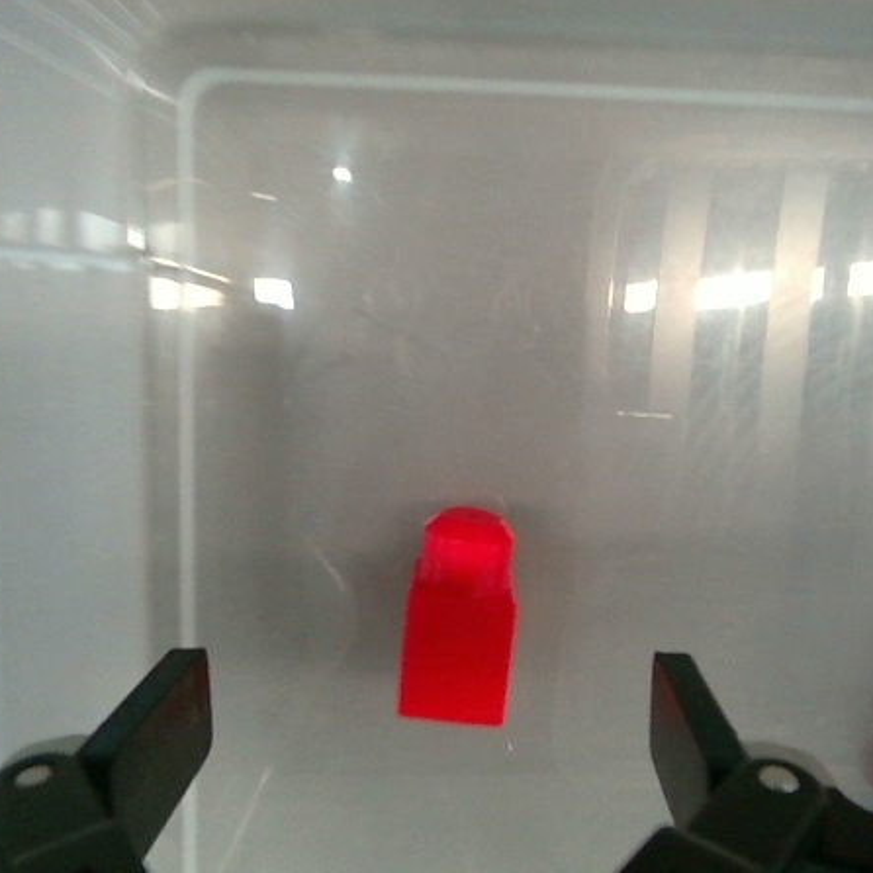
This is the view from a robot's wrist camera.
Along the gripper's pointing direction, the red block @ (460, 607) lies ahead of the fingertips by 2 inches.
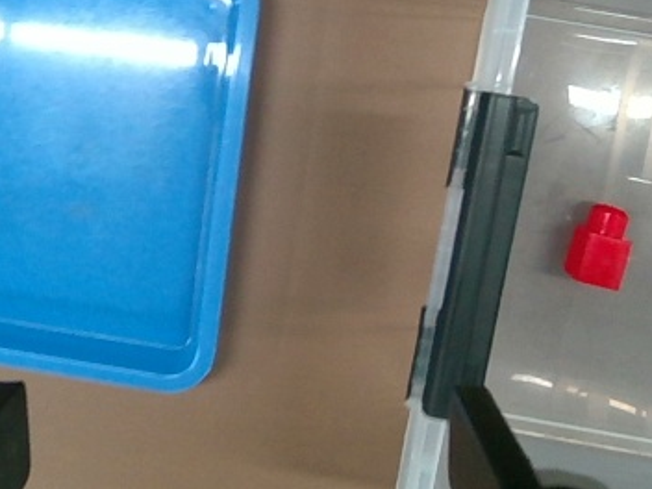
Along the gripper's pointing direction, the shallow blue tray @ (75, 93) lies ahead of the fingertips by 16 inches.
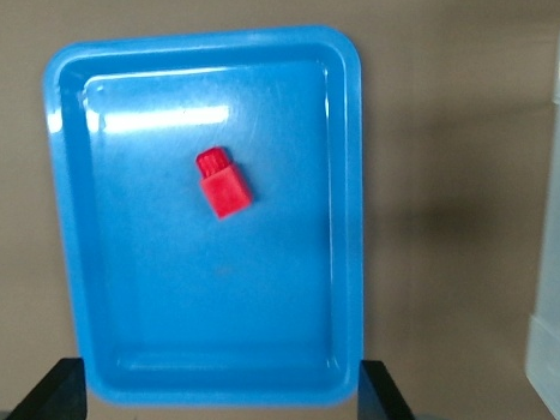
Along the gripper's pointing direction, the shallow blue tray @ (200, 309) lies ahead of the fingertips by 11 inches.
